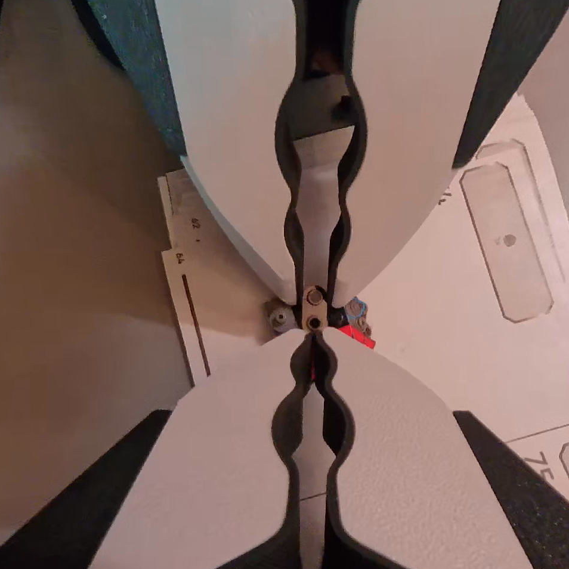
What is the depth value of the spot at pixel (387, 5)? Give it in mm. Don't use digits.
Ninety-seven millimetres.

Determine the distance from the spot at pixel (74, 351) to the spot at pixel (524, 129). Give it in mm. Don't use digits.
One hundred seventy-five millimetres.

From this vantage point, how far off is the spot at pixel (352, 380)? Give it in mm. Don't use digits.
One hundred millimetres.

depth of the spot at pixel (494, 373)
Give it in mm. Don't use digits.
One hundred fifty millimetres.

